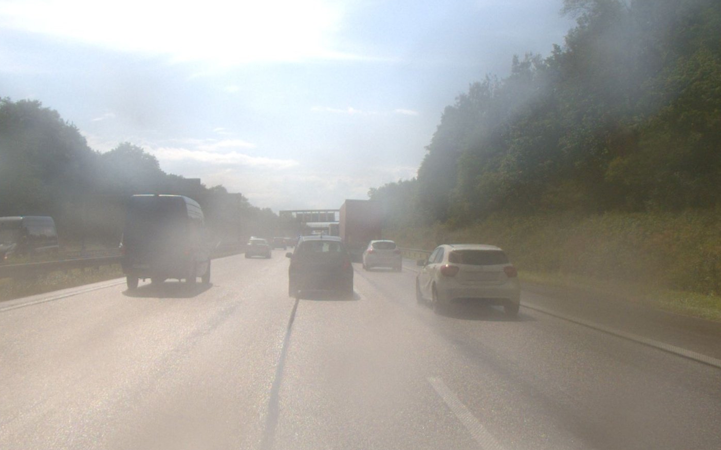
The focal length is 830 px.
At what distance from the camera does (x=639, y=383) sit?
359 inches

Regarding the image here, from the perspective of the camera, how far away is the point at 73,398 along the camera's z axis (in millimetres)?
7553

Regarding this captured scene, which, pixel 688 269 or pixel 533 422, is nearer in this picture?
pixel 533 422

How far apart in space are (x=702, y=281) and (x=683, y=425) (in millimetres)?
19288

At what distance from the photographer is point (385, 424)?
6.93 m

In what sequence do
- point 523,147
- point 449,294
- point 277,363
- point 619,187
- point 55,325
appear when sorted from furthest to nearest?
point 523,147
point 619,187
point 449,294
point 55,325
point 277,363

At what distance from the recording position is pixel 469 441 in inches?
252

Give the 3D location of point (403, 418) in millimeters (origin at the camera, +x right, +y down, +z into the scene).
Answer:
(361, 1552, 6983)

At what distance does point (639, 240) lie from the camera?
3142 centimetres

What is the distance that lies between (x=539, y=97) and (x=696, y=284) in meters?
35.2

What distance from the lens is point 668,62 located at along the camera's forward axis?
40.7 meters

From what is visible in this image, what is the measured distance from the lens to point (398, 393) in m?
8.42

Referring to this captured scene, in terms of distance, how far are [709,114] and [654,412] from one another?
1158 inches

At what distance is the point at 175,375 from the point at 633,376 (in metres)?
5.22

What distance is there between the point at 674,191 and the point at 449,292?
26.1 meters

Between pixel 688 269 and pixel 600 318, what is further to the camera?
pixel 688 269

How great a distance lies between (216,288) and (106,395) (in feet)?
56.9

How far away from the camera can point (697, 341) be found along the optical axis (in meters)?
13.0

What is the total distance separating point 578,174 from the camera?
54.9 metres

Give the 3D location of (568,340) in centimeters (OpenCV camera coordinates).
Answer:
(318, 170, 1281)

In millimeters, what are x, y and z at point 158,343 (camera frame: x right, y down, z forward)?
(-2843, 1596, 11567)

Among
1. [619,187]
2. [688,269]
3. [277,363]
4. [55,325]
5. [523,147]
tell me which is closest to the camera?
[277,363]

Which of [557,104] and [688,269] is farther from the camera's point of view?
[557,104]
